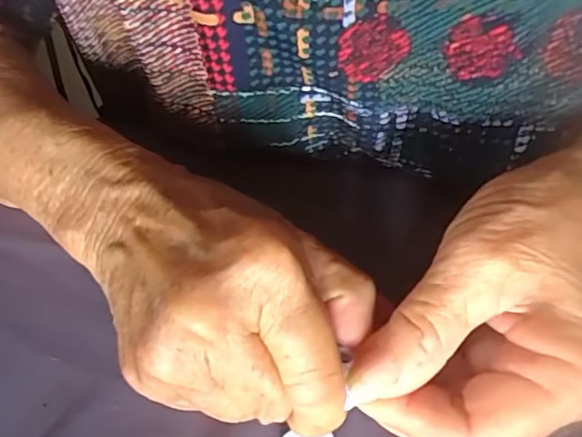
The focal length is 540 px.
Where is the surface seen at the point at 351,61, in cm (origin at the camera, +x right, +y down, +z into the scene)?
(2.2, -5.8, 20.9)

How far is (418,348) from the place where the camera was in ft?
0.544

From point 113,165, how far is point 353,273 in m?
0.096

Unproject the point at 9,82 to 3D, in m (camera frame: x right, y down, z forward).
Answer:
(-0.122, -0.059, 0.231)

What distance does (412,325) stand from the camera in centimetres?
16.8

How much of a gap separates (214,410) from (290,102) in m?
0.130

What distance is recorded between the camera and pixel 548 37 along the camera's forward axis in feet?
0.652

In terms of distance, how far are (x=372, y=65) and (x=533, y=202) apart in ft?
0.254

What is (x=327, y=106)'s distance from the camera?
238 millimetres

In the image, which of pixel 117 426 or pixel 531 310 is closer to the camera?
pixel 531 310

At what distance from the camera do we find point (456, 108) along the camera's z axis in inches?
8.68

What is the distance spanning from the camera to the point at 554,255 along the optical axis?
16.7 cm

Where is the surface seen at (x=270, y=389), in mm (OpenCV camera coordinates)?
(-7, 52, 162)

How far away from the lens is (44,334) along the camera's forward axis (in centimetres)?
22.2

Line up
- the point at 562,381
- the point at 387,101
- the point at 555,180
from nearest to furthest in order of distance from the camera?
the point at 562,381 < the point at 555,180 < the point at 387,101

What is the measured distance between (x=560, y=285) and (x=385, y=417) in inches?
2.59

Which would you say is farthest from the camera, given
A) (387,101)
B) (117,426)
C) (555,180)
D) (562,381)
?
(387,101)

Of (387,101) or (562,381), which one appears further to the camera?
(387,101)

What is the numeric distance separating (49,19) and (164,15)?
0.104m

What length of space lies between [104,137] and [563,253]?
16.5 centimetres

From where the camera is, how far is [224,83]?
8.96 inches

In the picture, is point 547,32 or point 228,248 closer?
point 228,248

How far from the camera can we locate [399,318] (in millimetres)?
171
